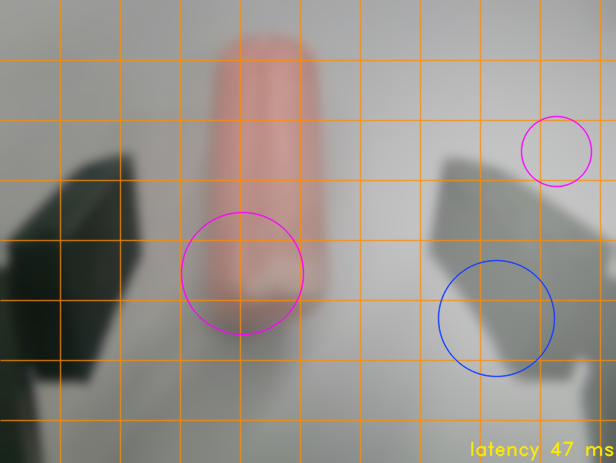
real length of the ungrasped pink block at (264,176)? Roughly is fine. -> 8 cm
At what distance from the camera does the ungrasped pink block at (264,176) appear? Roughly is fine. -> 12 cm
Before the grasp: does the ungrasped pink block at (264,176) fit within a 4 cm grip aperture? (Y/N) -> Y
